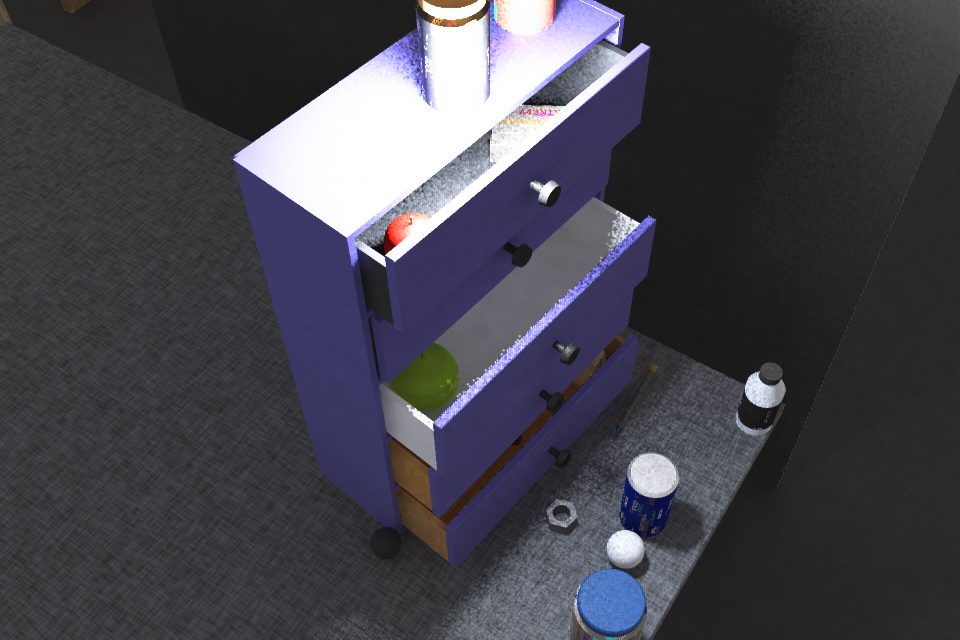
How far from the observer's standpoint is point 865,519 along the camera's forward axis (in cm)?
232.8

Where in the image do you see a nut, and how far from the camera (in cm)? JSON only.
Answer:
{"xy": [564, 508], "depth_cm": 142.7}

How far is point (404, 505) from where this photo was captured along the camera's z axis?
1.36 metres

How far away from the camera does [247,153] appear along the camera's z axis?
39.48 inches

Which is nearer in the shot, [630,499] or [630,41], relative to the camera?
[630,499]

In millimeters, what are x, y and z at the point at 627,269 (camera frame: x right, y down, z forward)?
(184, -63, 1296)

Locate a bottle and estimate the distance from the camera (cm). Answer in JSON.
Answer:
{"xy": [761, 400], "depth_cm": 143.8}

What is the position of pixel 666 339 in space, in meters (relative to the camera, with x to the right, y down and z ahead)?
(0.396, 0.041, 2.210)

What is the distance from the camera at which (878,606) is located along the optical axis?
2.21 meters

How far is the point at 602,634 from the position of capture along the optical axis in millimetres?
1208

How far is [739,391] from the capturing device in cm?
155.3

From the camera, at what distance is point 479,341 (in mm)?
1304

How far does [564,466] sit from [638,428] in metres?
0.16

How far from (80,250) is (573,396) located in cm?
89.0

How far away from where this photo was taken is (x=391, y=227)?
103.3 centimetres

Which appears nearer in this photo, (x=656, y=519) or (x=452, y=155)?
(x=452, y=155)

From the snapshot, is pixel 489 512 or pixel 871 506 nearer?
pixel 489 512

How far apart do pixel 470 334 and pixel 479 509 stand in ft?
0.73

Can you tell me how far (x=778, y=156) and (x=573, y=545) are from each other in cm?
73.7
